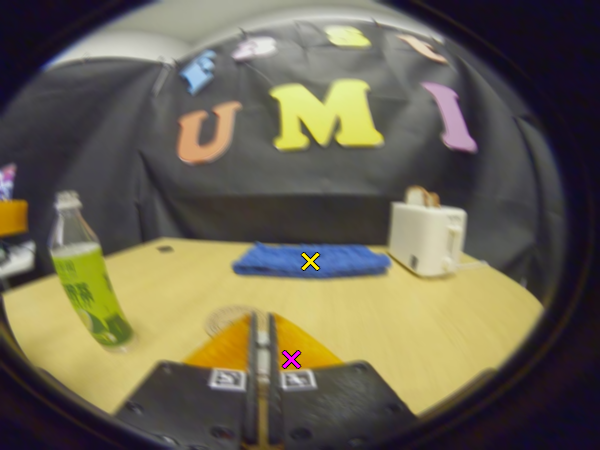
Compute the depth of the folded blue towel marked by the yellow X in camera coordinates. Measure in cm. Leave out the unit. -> 45.8
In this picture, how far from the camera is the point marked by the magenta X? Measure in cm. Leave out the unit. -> 8.1
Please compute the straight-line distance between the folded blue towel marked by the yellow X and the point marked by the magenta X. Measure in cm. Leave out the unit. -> 37.8
